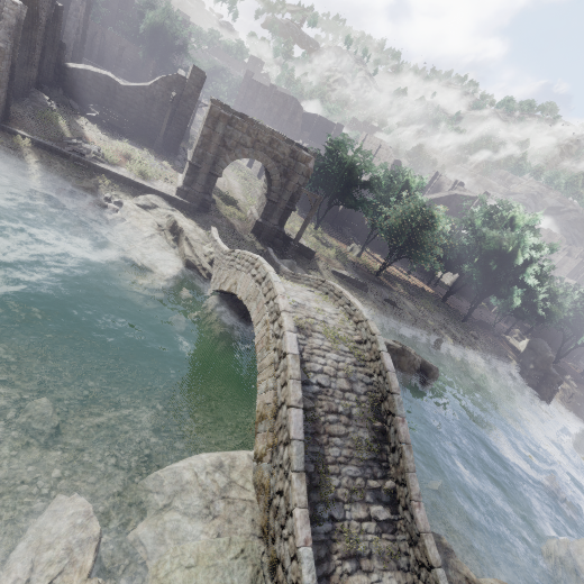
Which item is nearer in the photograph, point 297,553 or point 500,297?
point 297,553

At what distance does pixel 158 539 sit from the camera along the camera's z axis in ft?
24.6

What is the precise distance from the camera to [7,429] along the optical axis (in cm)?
815

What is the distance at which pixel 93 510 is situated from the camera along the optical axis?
6966 millimetres

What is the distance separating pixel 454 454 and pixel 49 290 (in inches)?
822

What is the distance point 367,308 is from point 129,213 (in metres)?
18.5

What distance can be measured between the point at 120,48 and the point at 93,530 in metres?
44.6

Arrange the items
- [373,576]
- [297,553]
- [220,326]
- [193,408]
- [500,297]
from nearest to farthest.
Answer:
[297,553] → [373,576] → [193,408] → [220,326] → [500,297]

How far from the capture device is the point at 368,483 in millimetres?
9630

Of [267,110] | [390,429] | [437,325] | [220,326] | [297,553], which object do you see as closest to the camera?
[297,553]

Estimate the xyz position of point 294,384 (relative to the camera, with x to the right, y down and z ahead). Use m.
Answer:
(0.05, 2.37, 9.10)

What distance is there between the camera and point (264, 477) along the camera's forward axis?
8817 mm

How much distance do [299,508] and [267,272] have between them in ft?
23.3

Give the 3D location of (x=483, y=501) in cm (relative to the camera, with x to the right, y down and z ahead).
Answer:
(901, 994, 1734)

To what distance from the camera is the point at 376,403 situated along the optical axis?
11.0 metres

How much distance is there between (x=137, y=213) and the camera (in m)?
19.3

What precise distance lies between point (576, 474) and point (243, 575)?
104ft

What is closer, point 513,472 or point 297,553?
point 297,553

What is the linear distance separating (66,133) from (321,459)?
77.7 ft

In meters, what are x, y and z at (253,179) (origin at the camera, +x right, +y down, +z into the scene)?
(-4.78, -13.48, 43.42)

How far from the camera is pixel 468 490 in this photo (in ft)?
56.5

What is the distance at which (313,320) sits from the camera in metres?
12.4

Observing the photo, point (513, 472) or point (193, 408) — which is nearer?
point (193, 408)
